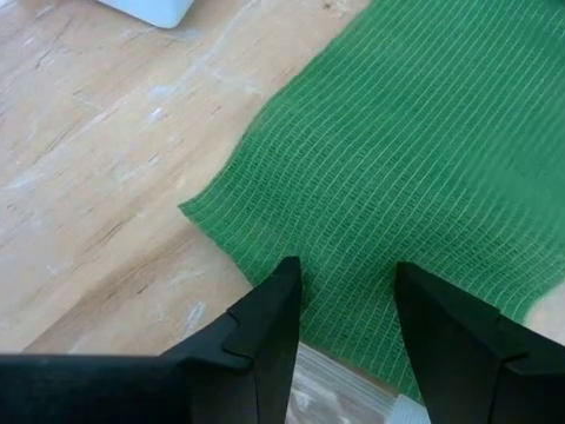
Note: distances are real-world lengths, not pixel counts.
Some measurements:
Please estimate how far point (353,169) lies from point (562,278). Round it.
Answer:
0.06 meters
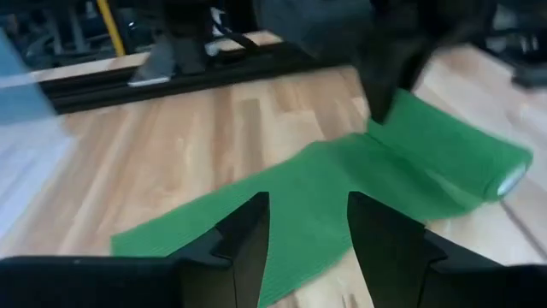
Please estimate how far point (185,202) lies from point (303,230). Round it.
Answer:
0.10 meters
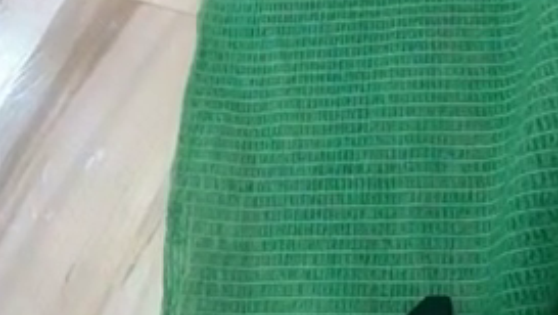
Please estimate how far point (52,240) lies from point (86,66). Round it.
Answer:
0.03 meters
